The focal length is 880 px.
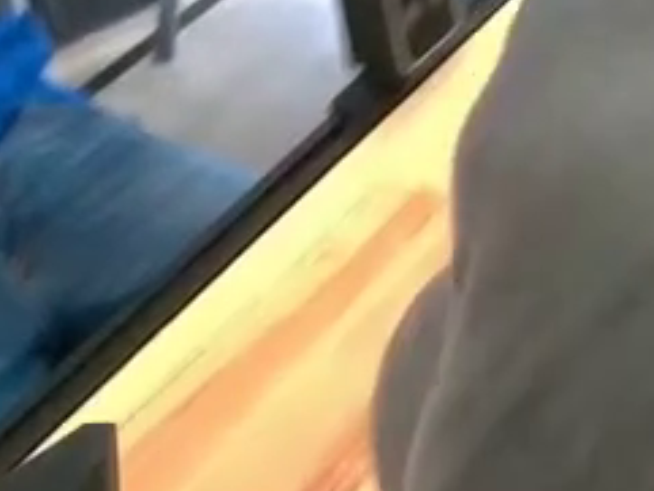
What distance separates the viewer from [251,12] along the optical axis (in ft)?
7.383

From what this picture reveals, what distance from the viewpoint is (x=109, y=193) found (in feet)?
2.074

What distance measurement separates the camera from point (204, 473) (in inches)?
9.88

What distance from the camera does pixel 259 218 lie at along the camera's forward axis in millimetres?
334

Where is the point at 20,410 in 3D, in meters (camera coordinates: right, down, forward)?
(-0.102, 0.055, 0.280)

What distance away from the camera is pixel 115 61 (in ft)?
7.209

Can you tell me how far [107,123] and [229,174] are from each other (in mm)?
122

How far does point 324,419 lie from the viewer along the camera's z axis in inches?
10.19

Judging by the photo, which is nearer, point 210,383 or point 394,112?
point 210,383

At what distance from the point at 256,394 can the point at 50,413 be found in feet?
0.229

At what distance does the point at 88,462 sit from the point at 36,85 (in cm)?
69.1

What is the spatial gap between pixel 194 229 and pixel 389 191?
1.003 ft

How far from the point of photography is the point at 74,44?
2.266 meters

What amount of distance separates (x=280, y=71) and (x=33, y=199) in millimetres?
1439

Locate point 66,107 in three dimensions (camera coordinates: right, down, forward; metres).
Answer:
(-0.214, -0.113, 0.708)

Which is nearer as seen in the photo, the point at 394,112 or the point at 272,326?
the point at 272,326

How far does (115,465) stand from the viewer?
9.5 cm

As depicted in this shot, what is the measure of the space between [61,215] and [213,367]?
372 mm

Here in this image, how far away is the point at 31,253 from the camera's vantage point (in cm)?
59.8

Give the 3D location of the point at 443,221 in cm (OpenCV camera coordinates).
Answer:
(4.0, -0.8, 31.6)
